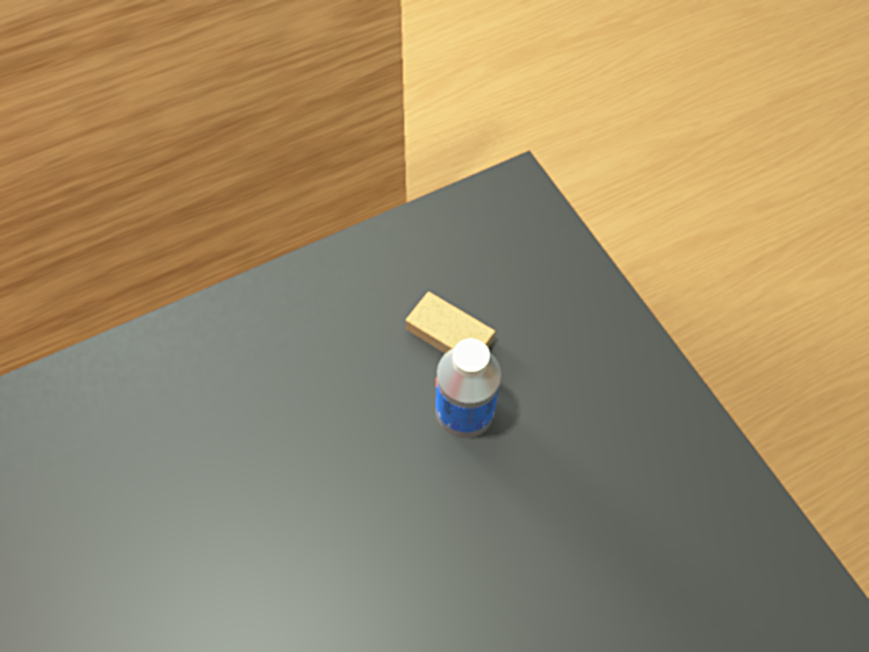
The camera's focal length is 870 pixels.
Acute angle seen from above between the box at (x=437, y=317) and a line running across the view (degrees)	34 degrees
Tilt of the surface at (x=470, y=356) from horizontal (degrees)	0 degrees
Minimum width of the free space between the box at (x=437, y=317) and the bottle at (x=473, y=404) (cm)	1.6 centimeters
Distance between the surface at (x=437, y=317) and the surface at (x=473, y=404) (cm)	13.7 centimeters
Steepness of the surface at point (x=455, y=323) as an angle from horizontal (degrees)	0 degrees
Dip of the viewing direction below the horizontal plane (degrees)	61 degrees
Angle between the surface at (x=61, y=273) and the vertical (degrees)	0 degrees
